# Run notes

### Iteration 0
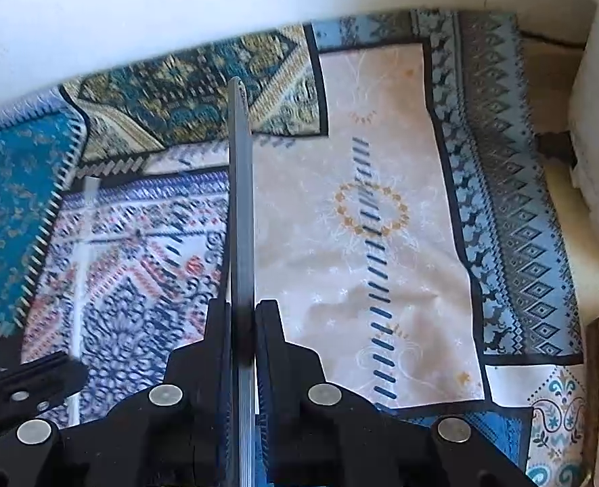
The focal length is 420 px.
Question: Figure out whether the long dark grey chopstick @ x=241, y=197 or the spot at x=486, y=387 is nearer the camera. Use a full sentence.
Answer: Out of the spot at x=486, y=387 and the long dark grey chopstick @ x=241, y=197, closest to the camera is the long dark grey chopstick @ x=241, y=197.

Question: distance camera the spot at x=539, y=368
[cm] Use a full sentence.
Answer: Relative to the camera, the spot at x=539, y=368 sits at a depth of 21.8 cm.

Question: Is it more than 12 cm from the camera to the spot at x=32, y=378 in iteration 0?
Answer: yes


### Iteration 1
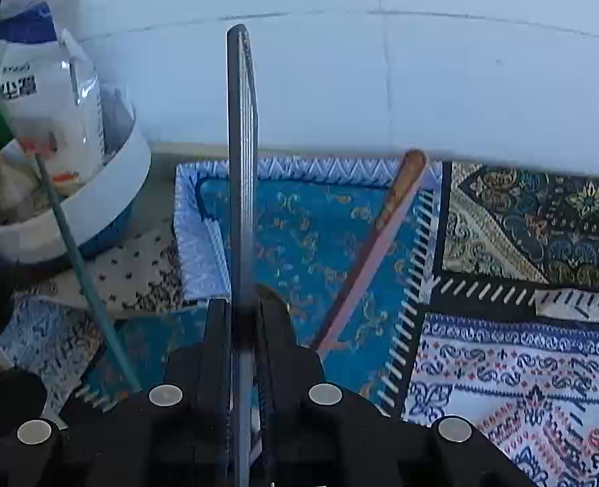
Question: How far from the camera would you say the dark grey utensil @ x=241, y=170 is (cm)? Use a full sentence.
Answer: The estimated depth of the dark grey utensil @ x=241, y=170 from the camera is 12.3 cm.

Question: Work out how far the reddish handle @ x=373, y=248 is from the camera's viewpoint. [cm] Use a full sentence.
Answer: Relative to the camera, the reddish handle @ x=373, y=248 sits at a depth of 12.4 cm.

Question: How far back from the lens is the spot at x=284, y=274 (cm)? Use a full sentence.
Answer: In this image, the depth of the spot at x=284, y=274 is roughly 32.7 cm.

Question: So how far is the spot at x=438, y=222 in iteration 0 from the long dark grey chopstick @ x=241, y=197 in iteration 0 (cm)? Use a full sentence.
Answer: distance from the spot at x=438, y=222 in iteration 0 to the long dark grey chopstick @ x=241, y=197 in iteration 0 is roughly 19.6 cm

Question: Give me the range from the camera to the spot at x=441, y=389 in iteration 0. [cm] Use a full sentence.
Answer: The spot at x=441, y=389 in iteration 0 sits 22.6 cm from the camera.


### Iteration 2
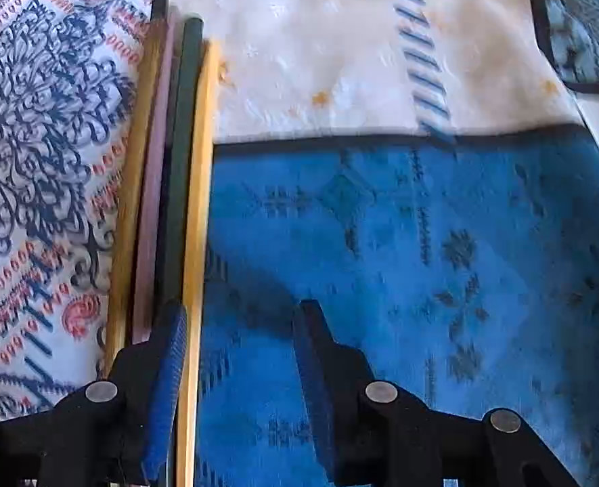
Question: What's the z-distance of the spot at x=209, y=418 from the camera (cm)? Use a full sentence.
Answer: The range from the camera to the spot at x=209, y=418 is 12.3 cm.


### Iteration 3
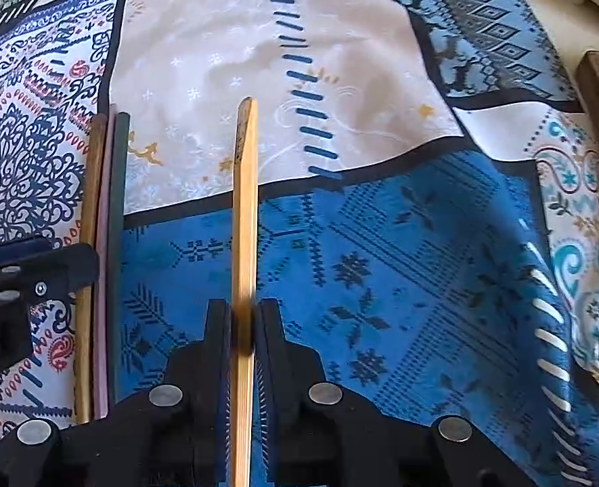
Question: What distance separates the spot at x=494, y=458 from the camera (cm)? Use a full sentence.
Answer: The distance from the camera to the spot at x=494, y=458 comes out to 6.3 cm.

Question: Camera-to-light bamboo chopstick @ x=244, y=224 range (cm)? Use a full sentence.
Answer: The camera is separated from the light bamboo chopstick @ x=244, y=224 by 12.7 cm.

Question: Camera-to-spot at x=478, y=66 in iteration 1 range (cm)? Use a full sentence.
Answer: Measured from the camera, the spot at x=478, y=66 in iteration 1 is 24.1 cm away.

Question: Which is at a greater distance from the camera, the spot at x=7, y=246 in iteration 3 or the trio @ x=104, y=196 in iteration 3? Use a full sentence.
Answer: In terms of distance to the camera, between the spot at x=7, y=246 in iteration 3 and the trio @ x=104, y=196 in iteration 3 the larger belongs to the trio @ x=104, y=196 in iteration 3.

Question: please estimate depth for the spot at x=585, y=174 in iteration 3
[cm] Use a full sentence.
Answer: The spot at x=585, y=174 in iteration 3 sits 15.2 cm from the camera.

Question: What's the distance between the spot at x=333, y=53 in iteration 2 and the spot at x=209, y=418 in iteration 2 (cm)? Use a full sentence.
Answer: The distance of the spot at x=333, y=53 in iteration 2 from the spot at x=209, y=418 in iteration 2 is about 13.3 cm.

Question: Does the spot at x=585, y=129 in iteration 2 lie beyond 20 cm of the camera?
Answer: no

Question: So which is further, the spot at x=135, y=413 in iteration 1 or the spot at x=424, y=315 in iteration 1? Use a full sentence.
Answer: Checking the spot at x=135, y=413 in iteration 1 against the spot at x=424, y=315 in iteration 1, the farther from the camera turns out to be the spot at x=424, y=315 in iteration 1.

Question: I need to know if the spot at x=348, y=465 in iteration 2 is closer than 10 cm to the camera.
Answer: yes

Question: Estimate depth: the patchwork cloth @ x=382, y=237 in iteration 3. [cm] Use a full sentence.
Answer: From the lens, the patchwork cloth @ x=382, y=237 in iteration 3 is about 16.0 cm away.

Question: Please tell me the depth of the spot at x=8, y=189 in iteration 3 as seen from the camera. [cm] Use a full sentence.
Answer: The spot at x=8, y=189 in iteration 3 lies at roughly 18.8 cm from the camera.

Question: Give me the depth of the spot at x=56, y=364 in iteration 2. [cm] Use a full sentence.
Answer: The spot at x=56, y=364 in iteration 2 is at a depth of 12.5 cm.

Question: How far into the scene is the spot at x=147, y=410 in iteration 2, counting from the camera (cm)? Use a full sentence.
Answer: Seen from the camera, the spot at x=147, y=410 in iteration 2 lies at a depth of 7.5 cm.

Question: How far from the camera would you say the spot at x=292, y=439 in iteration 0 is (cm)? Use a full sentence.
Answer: Measured from the camera, the spot at x=292, y=439 in iteration 0 is 7.2 cm away.

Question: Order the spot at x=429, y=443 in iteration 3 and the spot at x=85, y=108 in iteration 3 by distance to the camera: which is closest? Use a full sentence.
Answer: Of the spot at x=429, y=443 in iteration 3 and the spot at x=85, y=108 in iteration 3, the shallower in depth is the spot at x=429, y=443 in iteration 3.

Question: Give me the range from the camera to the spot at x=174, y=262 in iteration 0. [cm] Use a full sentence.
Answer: From where the picture was taken, the spot at x=174, y=262 in iteration 0 is about 29.5 cm away.

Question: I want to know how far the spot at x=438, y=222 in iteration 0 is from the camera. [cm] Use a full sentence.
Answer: The spot at x=438, y=222 in iteration 0 sits 28.3 cm from the camera.

